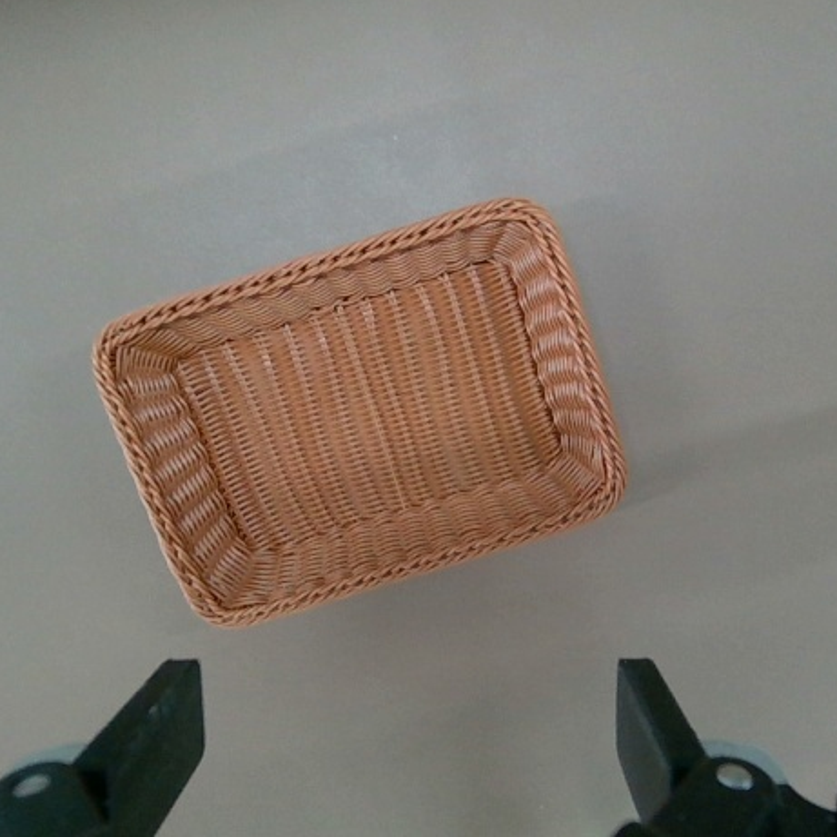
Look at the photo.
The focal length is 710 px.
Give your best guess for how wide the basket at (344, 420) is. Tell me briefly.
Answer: I'd say 23.9 centimetres.
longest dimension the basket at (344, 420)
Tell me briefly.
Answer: That's around 33.5 centimetres.
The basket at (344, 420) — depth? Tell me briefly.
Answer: 56.1 centimetres.
